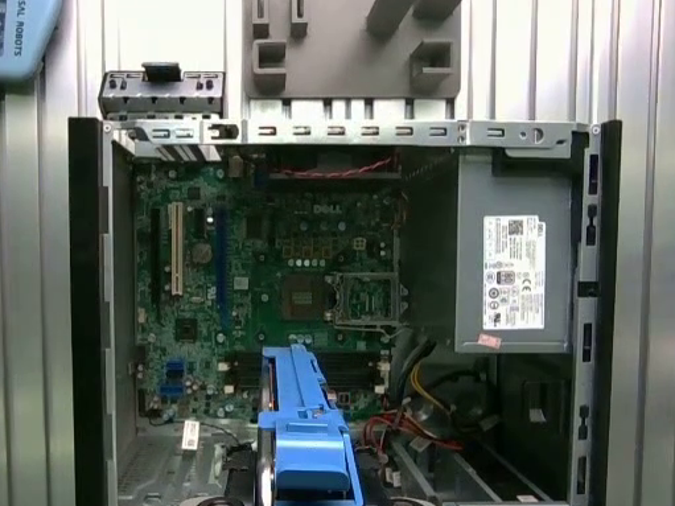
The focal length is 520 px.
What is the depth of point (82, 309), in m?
0.342
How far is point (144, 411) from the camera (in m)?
0.501
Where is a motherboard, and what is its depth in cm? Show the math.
Pixel: (256, 258)
Opposite edges: (138, 288), (402, 288)
Span in pixels = 402 - 138 = 264 px
Physical span ~ 24.7 cm
Distance from the camera = focal length * physical span / span in pixels = 520 * 24.7 / 264 = 48.7 cm
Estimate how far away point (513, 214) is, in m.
0.353
